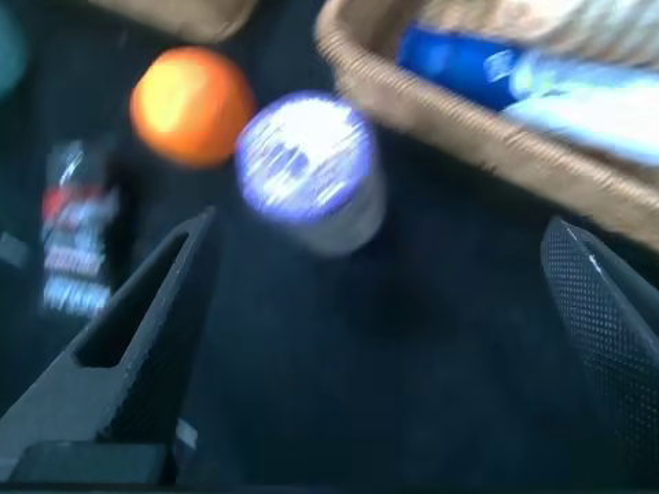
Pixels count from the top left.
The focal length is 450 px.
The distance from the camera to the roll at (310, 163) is 0.21 metres.
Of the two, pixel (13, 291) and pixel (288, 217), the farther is pixel (13, 291).
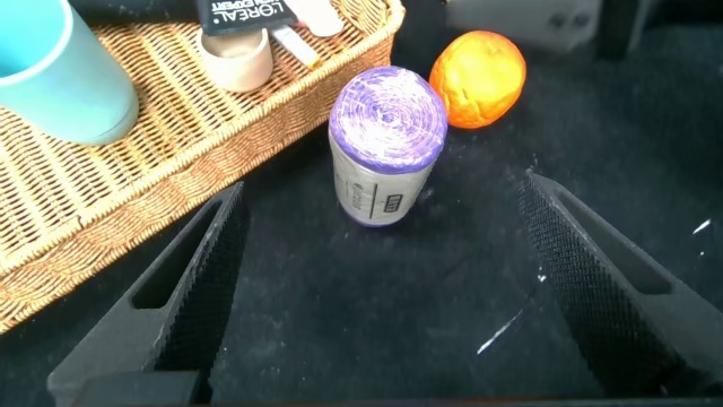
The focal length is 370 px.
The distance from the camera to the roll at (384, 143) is 0.19 metres.
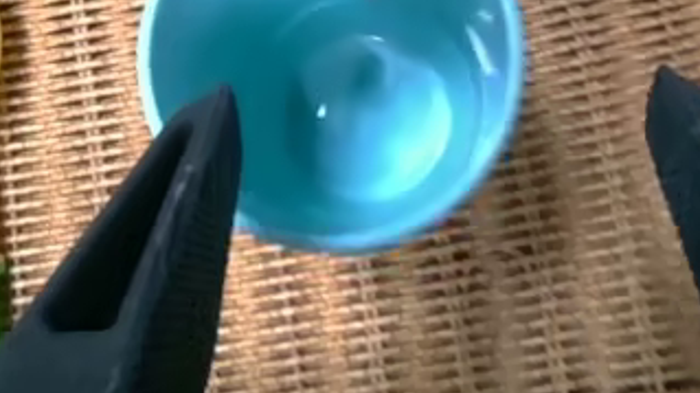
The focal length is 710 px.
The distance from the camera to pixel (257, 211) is 0.15 metres.
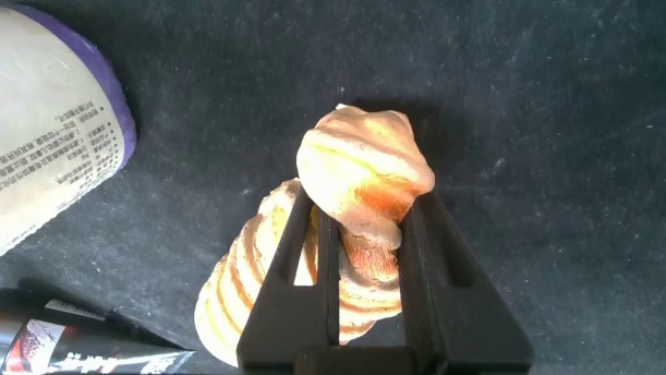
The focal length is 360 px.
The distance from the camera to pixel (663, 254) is 0.12 metres.
